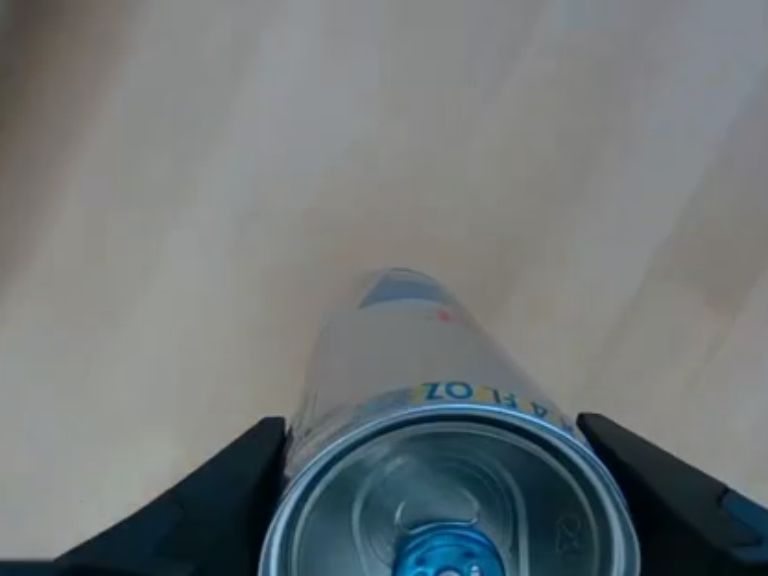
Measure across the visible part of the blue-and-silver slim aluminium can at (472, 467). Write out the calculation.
Actual size ≈ 4.2 cm
Edges: (285, 467), (602, 467)
Size in pixels = 602 − 285 = 317 px
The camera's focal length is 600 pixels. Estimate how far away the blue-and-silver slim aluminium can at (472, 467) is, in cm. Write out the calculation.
Distance = focal length × actual size ÷ size in pixels = 600 × 4.2 ÷ 317 = 7.9 cm
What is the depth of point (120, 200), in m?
0.243
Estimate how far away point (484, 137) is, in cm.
24.4
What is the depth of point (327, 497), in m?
0.082
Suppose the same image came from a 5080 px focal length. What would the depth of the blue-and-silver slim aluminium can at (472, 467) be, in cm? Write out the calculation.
Distance = focal length × actual size ÷ size in pixels = 5080 × 4.2 ÷ 317 = 67.3 cm
